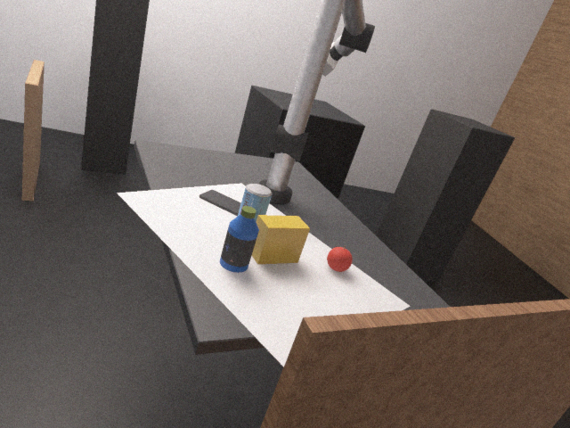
1. Say whether point x=286, y=153 is located less than 300 cm from the camera that shot this. Yes or no?
yes
2. Check the photo: how much farther is the phone at x=221, y=201 than the box at x=280, y=239?
22 cm farther.
3. What's the distance from my viewpoint to the bottle at x=240, y=241?
Looks like 85 cm.
